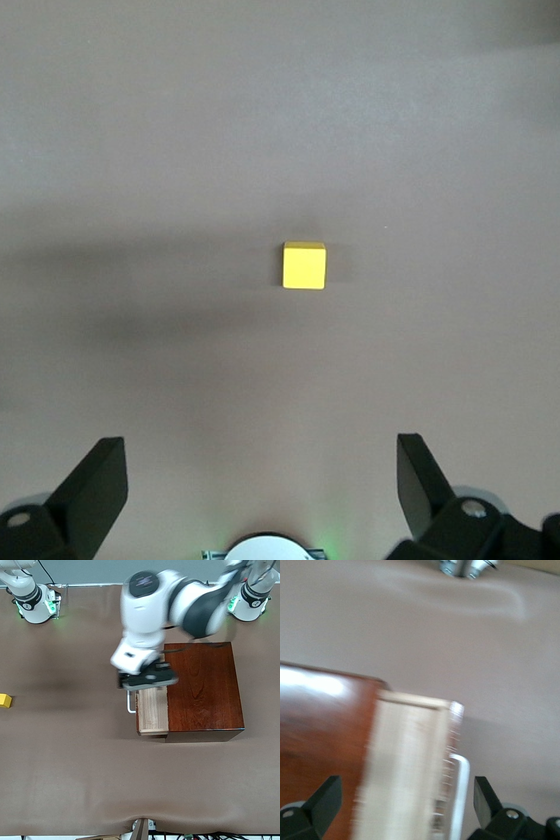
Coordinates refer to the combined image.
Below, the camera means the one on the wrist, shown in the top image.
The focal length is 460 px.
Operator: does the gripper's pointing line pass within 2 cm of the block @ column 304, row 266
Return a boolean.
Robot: False
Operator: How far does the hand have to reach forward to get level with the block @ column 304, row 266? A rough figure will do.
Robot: 0.39 m more.
